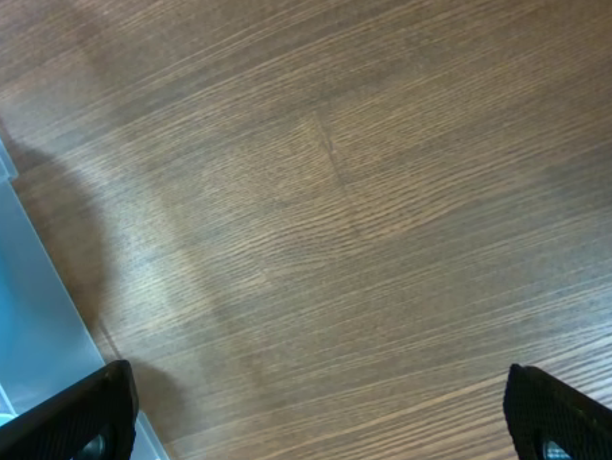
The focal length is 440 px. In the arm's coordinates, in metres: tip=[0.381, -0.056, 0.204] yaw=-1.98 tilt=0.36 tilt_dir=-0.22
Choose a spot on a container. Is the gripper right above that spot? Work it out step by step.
Container: at (2, 350)
Spot straight below the gripper: (355, 250)
Error right in the picture ≈ -0.214 m
Error up in the picture ≈ -0.056 m
Picture right, in the arm's axes = (cos(yaw), sin(yaw)) = (cos(-1.98), sin(-1.98)) = (-0.398, -0.917)
Picture up, in the arm's axes = (-sin(yaw), cos(yaw)) = (0.917, -0.398)
Move = error right × picture right + error up × picture up = -0.214 × (-0.398, -0.917) + (-0.056) × (0.917, -0.398) = (0.034, 0.219) m
New position = tip + move = (0.381, -0.056) + (0.034, 0.219) = (0.415, 0.163) m
Distance to move = √(0.034² + 0.219²) = 0.222 m
Lined up (within 0.02 m)? 0.222 ≥ 0.02, so no
